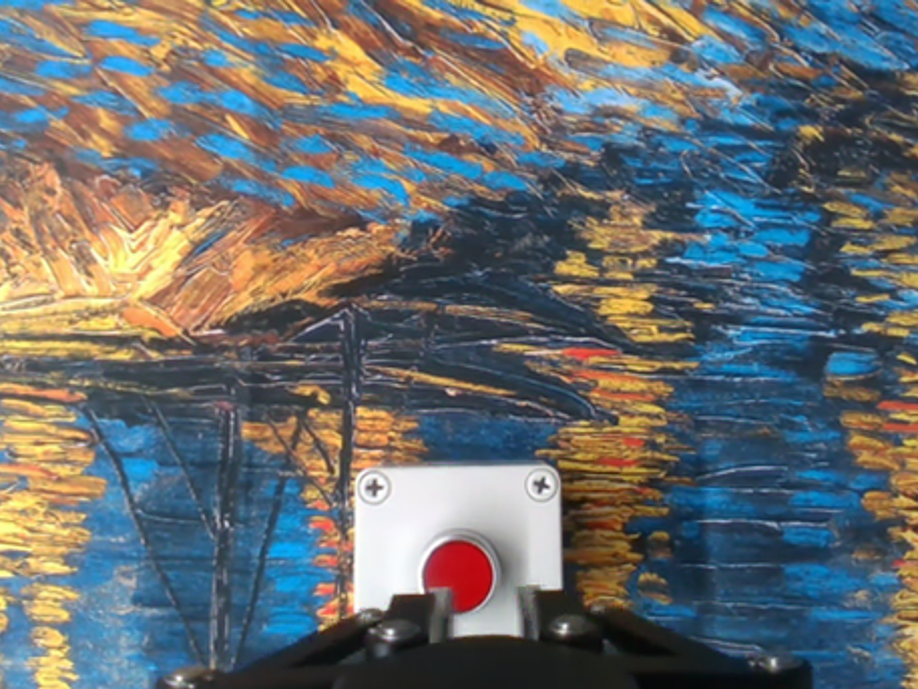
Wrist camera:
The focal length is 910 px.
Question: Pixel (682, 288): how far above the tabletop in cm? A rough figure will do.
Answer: It's 0 centimetres up.

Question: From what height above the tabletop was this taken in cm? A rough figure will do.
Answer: The camera is at 38 centimetres.

